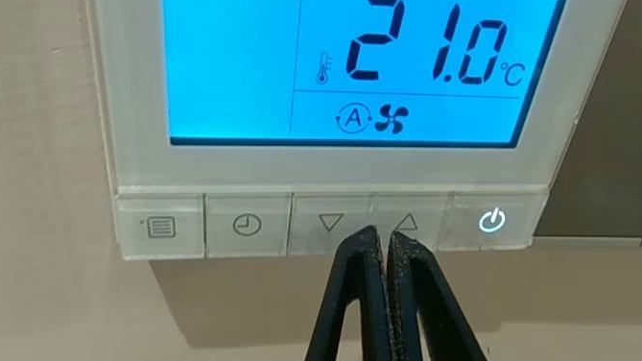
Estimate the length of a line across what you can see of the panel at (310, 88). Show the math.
Actual span ~ 8.4 cm
Endpoints: (105, 88), (591, 88)
Span in pixels = 591 - 105 = 486 px
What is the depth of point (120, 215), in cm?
11.2
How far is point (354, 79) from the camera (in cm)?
10.5
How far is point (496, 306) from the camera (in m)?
0.172
